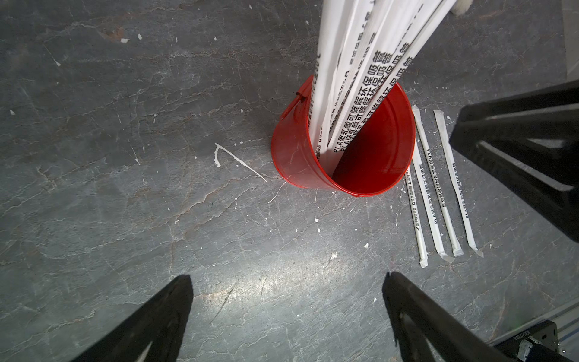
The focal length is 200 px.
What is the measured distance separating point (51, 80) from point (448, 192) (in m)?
0.509

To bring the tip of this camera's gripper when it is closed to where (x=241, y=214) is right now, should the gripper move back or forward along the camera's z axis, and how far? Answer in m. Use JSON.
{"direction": "forward", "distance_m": 0.135}

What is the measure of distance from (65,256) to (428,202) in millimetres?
441

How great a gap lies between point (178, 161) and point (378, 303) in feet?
1.017

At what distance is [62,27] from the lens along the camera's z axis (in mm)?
187

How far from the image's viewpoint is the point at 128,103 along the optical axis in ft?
0.660

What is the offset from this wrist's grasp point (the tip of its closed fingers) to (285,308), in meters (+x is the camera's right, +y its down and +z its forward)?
(-0.004, 0.101, 0.148)

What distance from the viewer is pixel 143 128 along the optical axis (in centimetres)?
20.4

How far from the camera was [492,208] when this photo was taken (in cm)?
36.3

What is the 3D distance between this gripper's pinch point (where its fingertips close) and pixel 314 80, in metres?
0.104

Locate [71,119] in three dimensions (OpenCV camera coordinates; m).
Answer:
(-0.201, -0.047, 0.187)

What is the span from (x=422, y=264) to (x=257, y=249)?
0.255 meters

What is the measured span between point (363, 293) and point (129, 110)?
34.4cm

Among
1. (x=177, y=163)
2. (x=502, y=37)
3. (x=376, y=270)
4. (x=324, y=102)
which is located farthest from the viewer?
(x=502, y=37)

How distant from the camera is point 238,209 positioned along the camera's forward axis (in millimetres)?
230

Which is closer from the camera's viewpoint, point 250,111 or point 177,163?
point 177,163

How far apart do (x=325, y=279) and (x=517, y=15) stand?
0.606m

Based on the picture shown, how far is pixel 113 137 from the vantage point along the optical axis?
197 mm

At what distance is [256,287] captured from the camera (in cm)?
23.3

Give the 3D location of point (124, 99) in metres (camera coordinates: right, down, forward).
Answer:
(-0.162, -0.068, 0.200)

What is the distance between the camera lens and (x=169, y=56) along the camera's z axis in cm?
21.3

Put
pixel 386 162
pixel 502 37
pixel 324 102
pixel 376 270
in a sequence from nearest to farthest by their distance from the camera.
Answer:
pixel 324 102
pixel 386 162
pixel 376 270
pixel 502 37

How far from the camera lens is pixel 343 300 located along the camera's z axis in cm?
26.7

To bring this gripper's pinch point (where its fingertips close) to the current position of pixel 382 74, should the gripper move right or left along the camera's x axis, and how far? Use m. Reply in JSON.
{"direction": "right", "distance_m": 0.052}

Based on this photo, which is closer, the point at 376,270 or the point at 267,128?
the point at 267,128

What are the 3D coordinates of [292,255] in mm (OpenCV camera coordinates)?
(5, 94, 248)

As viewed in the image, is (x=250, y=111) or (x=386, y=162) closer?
(x=386, y=162)
